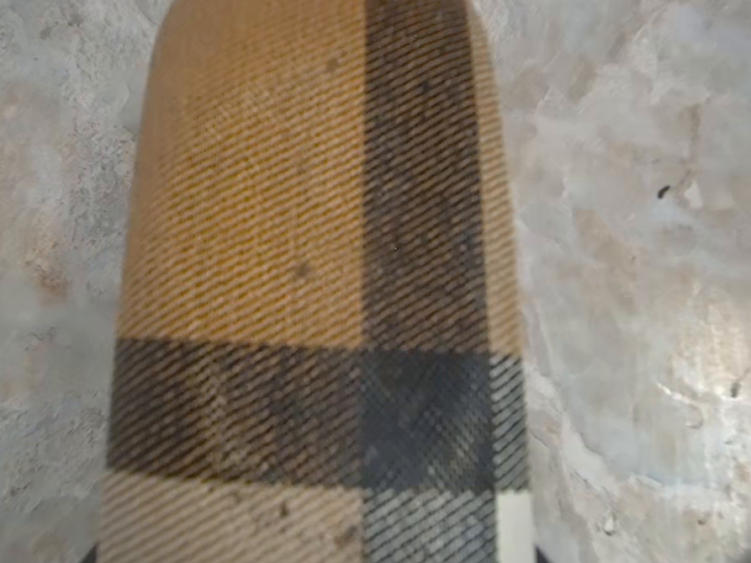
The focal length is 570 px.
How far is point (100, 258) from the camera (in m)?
0.201
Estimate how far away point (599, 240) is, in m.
0.182
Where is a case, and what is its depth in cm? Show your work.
Pixel: (319, 242)
Opposite edges: (117, 331), (520, 331)
Apparent size = 520 - 117 = 403 px
True size ≈ 5.8 cm
Distance from the camera = focal length · true size / apparent size = 570 · 5.8 / 403 = 8.2 cm
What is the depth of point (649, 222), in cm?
18.2
